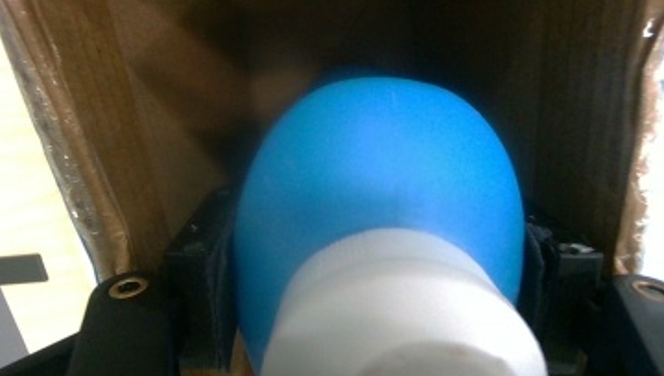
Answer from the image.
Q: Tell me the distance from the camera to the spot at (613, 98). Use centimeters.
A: 7.1
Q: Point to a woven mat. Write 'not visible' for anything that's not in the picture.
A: not visible
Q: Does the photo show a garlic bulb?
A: Nope
